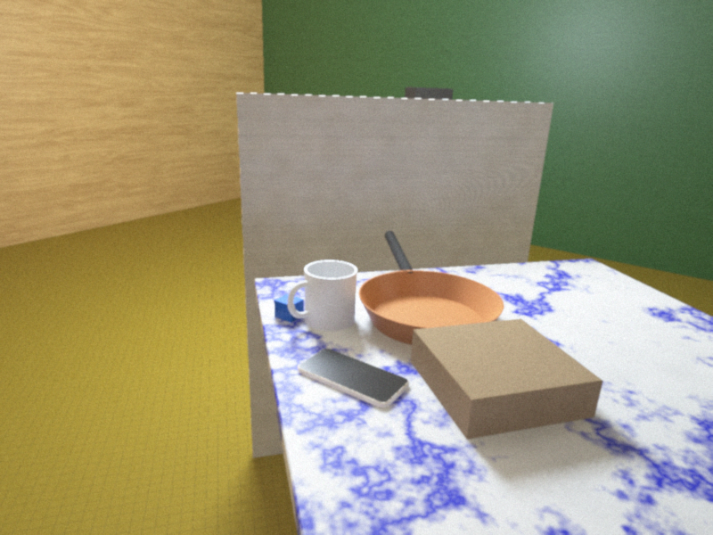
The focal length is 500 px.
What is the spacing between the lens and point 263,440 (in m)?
1.440

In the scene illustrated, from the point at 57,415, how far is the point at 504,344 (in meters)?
1.541

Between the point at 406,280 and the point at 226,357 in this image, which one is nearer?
the point at 406,280

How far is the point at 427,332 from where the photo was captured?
685 millimetres

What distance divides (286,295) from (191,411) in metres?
1.007

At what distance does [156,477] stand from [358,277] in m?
0.863

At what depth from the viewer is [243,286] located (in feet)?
8.688

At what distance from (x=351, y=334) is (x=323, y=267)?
128 mm

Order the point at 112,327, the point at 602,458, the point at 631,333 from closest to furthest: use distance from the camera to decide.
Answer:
the point at 602,458 < the point at 631,333 < the point at 112,327

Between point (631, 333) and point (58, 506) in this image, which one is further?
point (58, 506)

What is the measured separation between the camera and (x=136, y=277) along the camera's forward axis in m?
2.710

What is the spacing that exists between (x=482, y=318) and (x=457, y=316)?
4.2 cm

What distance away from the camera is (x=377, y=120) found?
3.946 ft

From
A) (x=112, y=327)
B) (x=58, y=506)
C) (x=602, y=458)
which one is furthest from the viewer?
(x=112, y=327)

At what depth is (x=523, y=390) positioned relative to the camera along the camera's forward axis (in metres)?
0.559

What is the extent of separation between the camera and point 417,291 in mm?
928

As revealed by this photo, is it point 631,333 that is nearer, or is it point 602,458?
point 602,458

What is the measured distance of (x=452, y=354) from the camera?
0.630 meters

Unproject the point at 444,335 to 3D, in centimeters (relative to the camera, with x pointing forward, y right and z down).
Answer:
(67.7, 12.0, 9.3)

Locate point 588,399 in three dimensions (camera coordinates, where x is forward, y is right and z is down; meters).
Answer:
(0.590, 0.276, 0.156)

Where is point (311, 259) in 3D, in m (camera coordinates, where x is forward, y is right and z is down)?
(1.284, -0.117, -0.020)

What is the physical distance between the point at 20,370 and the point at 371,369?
1.729m

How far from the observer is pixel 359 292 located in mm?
825
